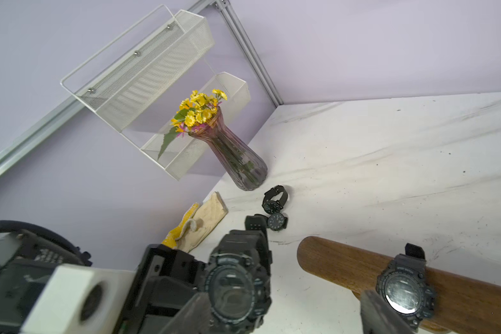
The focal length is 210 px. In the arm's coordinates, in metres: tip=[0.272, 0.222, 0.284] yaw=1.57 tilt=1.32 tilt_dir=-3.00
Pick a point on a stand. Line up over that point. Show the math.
Stand: at (477, 308)
Where the gripper would land: below the image
Offset right in the image ≈ 0.100 m
Offset up in the image ≈ 0.035 m
Image right, in the arm's axes = (cos(yaw), sin(yaw)) = (cos(1.57), sin(1.57)) = (0.001, 1.000)
Image up, in the arm's axes = (-sin(yaw), cos(yaw)) = (-1.000, 0.001)
Move = offset right × image right + offset up × image up = 0.100 × (0.001, 1.000) + 0.035 × (-1.000, 0.001) = (-0.035, 0.100) m
New position = tip + move = (0.272, 0.222) + (-0.035, 0.100) = (0.237, 0.322) m
Distance to move = √((-0.035)² + 0.100²) = 0.106 m
Lined up before the move (within 0.02 m)? 0.106 ≥ 0.02, so no
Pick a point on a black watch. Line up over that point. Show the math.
Black watch: at (235, 289)
Where the gripper would land: below the image
Offset right in the image ≈ -0.056 m
Offset up in the image ≈ 0.027 m
Image right, in the arm's axes = (cos(yaw), sin(yaw)) = (cos(1.57), sin(1.57)) = (0.001, 1.000)
Image up, in the arm's axes = (-sin(yaw), cos(yaw)) = (-1.000, 0.001)
Move = offset right × image right + offset up × image up = -0.056 × (0.001, 1.000) + 0.027 × (-1.000, 0.001) = (-0.027, -0.056) m
New position = tip + move = (0.272, 0.222) + (-0.027, -0.056) = (0.245, 0.166) m
Distance to move = √((-0.027)² + (-0.056)²) = 0.062 m
Lined up before the move (within 0.02 m)? 0.062 ≥ 0.02, so no
